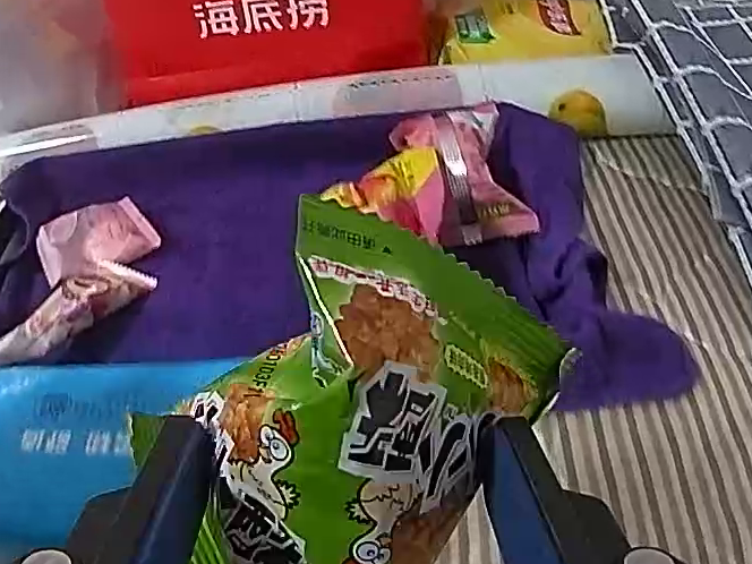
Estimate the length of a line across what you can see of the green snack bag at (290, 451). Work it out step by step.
Actual span ≈ 5.0 cm
Edges: (203, 390), (437, 554)
Apparent span = √((437 − 203)² + (554 − 390)²) = 286 px
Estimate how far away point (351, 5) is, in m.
0.449
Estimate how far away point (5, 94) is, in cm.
46.5
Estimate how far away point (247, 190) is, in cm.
43.9
